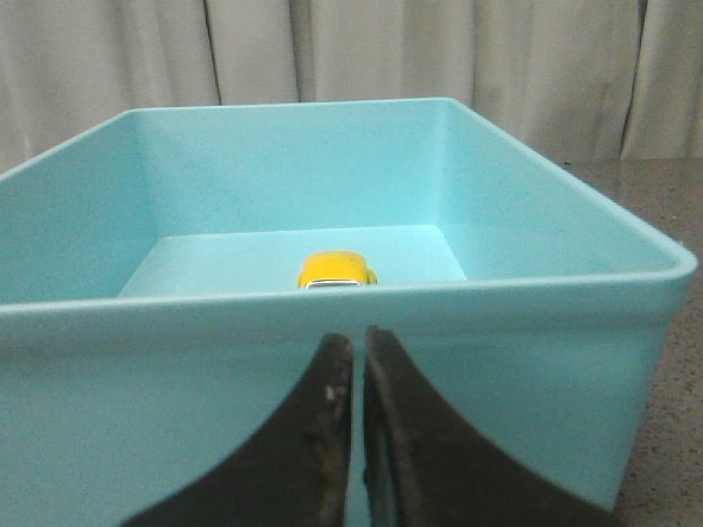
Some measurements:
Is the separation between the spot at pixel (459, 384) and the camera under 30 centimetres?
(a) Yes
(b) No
a
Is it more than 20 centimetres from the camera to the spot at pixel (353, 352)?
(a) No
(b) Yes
a
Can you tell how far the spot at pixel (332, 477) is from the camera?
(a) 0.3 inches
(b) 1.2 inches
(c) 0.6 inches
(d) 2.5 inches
d
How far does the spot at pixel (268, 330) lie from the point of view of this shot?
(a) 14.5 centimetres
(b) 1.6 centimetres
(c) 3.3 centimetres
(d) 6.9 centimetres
a
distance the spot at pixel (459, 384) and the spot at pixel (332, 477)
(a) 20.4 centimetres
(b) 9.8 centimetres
b
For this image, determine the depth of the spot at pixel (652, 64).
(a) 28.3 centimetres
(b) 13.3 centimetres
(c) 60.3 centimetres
c
